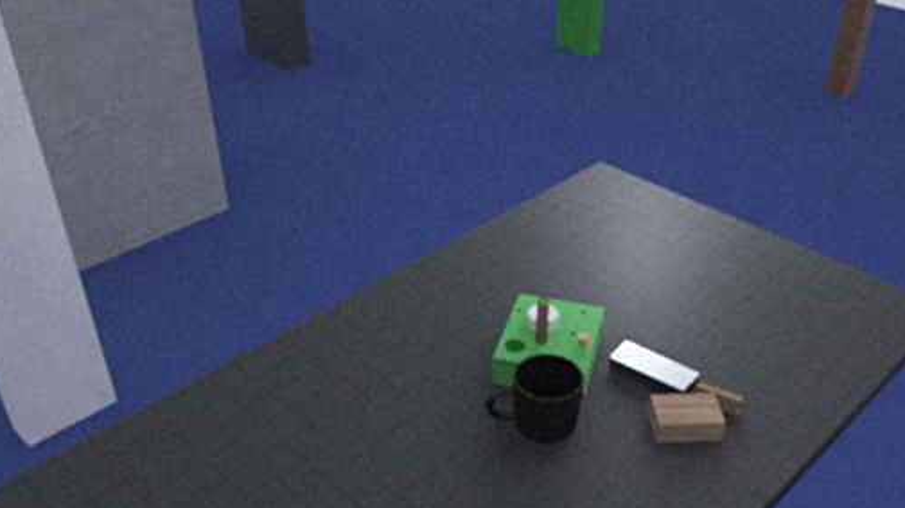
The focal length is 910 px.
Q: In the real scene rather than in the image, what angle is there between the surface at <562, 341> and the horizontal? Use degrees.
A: 1
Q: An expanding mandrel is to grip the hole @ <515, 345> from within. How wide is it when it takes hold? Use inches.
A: 1.1
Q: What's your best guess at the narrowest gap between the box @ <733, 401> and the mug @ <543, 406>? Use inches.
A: 6.0
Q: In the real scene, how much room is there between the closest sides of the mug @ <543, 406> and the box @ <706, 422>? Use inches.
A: 3.4
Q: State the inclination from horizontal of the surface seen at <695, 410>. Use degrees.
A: 0
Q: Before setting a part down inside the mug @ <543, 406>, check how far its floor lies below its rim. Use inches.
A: 2.8
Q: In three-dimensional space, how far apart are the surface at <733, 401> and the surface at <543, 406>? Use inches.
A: 9.7
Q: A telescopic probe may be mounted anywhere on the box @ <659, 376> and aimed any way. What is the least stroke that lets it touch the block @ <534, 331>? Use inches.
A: 0.8
